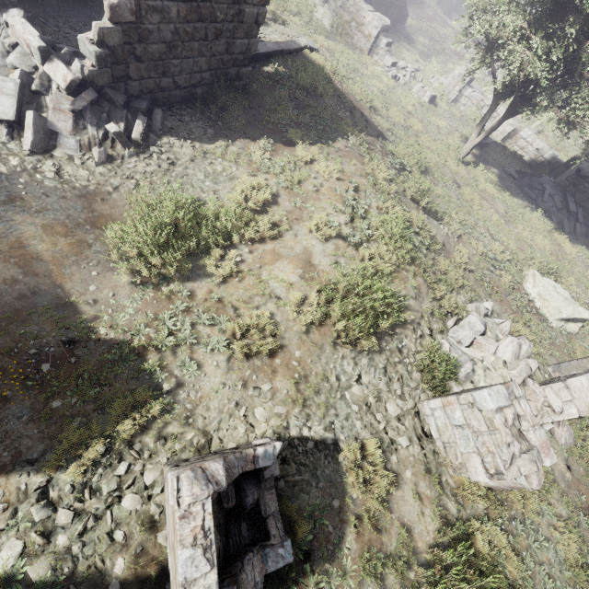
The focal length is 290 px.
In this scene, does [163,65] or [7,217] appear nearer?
[7,217]

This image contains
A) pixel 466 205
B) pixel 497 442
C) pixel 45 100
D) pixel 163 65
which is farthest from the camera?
pixel 466 205

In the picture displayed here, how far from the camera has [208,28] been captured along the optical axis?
25.8ft

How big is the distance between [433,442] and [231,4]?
37.9ft

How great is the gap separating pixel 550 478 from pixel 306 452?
5.34 metres

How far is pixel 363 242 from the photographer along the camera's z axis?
23.8ft

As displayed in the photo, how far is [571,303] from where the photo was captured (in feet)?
33.3

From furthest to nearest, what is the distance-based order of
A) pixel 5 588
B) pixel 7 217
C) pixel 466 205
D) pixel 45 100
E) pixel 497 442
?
pixel 466 205 → pixel 45 100 → pixel 7 217 → pixel 497 442 → pixel 5 588

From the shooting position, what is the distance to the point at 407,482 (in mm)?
4941

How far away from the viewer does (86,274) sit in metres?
5.24

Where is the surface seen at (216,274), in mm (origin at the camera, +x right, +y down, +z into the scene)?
(-1644, -418, 6227)

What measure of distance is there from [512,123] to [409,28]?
19239 mm

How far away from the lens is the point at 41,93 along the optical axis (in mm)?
6398

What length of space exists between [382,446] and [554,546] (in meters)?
3.66

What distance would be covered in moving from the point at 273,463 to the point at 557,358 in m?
9.76

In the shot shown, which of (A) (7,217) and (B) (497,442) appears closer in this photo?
(B) (497,442)

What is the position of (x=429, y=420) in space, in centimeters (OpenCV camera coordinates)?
(259, 242, 566)

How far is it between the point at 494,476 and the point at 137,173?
30.2 ft

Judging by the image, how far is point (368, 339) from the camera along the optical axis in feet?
19.1

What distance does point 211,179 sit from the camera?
303 inches

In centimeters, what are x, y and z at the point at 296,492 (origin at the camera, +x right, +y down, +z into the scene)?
(3, 291, 433)

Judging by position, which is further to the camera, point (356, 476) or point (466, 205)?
point (466, 205)

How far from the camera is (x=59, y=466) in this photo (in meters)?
3.69
